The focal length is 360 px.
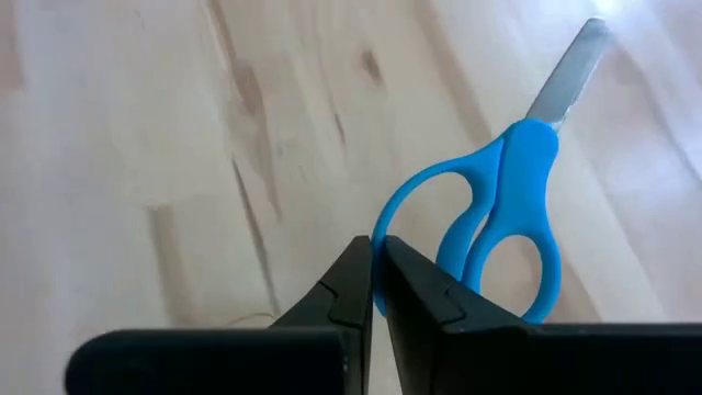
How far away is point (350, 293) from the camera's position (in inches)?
2.73

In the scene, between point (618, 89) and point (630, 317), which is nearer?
point (630, 317)

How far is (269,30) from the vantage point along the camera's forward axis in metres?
0.21

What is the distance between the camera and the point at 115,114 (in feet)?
0.61

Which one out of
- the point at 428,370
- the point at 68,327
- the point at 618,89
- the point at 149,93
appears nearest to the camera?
the point at 428,370

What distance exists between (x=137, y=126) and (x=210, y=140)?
39mm

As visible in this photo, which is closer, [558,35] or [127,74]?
[127,74]

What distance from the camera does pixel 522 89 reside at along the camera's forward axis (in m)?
0.22

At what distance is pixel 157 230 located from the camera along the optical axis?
17.8cm

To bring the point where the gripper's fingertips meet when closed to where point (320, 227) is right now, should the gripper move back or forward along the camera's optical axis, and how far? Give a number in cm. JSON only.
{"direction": "forward", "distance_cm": 7.8}

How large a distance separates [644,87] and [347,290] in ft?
0.85

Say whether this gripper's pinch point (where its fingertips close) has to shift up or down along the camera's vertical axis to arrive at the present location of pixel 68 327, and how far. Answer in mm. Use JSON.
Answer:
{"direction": "down", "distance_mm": 44}

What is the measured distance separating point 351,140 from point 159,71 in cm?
11.3

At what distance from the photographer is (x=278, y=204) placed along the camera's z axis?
18.7 centimetres

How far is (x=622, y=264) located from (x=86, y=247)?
0.29 metres

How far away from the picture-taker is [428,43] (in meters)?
0.22

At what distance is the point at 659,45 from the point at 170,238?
0.33 m

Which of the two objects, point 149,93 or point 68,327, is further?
point 149,93

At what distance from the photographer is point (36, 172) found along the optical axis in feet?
0.58

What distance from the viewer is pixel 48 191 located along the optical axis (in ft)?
0.58

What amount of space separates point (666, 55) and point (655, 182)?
0.09 metres

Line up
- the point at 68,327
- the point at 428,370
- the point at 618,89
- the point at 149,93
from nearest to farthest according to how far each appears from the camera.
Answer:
the point at 428,370
the point at 68,327
the point at 149,93
the point at 618,89

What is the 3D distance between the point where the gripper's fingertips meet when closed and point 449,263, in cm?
2.2

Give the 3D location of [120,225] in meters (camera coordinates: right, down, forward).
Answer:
(-0.117, 0.015, 0.177)

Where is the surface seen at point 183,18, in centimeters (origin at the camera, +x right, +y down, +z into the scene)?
(-9.8, -10.3, 20.4)

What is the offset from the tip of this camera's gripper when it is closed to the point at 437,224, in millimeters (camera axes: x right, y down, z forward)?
(35, -3, 84)

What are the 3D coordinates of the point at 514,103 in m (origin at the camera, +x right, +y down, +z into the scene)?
(0.098, -0.055, 0.214)
